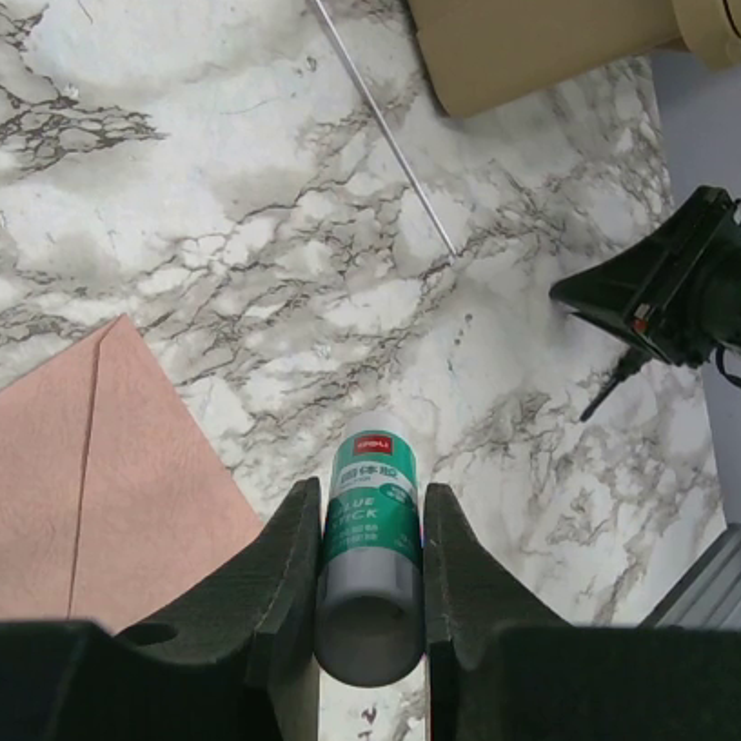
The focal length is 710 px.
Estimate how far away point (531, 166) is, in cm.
50.6
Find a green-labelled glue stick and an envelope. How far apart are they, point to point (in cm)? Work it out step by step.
Green-labelled glue stick: pixel (369, 531), depth: about 11.4 cm
Envelope: pixel (42, 491), depth: about 24.7 cm
Difference in the image plane: about 12.2 cm
Depth difference = 24.7 - 11.4 = 13.3 cm
Straight-line distance = sqrt(difference in the image plane^2 + depth difference^2) = sqrt(12.2^2 + 13.3^2) = 18.0 cm
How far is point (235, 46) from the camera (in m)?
0.32
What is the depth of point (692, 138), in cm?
70.8
